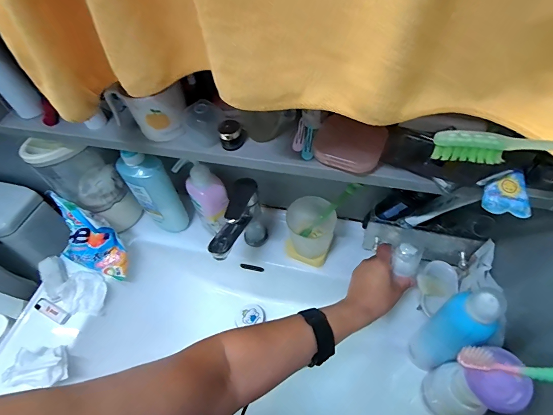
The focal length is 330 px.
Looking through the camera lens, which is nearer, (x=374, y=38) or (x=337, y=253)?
(x=374, y=38)

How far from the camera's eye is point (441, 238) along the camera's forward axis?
21.92 inches

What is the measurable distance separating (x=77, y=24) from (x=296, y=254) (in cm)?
48.9

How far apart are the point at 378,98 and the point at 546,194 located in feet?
0.793

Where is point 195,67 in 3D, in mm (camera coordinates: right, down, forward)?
(-77, -134, 316)

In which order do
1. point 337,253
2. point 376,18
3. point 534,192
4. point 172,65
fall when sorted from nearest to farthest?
point 376,18 → point 172,65 → point 534,192 → point 337,253

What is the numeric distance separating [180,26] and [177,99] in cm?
16.8

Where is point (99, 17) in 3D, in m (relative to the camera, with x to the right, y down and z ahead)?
(-0.137, -0.147, 0.255)

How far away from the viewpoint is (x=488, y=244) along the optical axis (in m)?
0.517

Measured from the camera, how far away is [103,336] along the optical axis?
670 mm

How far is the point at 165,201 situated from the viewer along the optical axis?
64.9cm

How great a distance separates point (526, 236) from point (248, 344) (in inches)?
15.28

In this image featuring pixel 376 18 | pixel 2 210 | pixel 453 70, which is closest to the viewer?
pixel 376 18

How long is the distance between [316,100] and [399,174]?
16.1cm

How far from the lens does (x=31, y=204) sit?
3.029 ft

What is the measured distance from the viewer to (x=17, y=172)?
3.441 ft

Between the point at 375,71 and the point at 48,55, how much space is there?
10.93 inches

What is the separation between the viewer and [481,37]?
23.0 cm

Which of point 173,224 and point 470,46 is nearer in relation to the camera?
point 470,46

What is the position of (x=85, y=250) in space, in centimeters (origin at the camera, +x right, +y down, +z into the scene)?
(-38.4, 8.6, 66.3)

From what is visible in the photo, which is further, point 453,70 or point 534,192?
point 534,192

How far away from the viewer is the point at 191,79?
439mm

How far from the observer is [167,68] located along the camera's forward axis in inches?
11.77
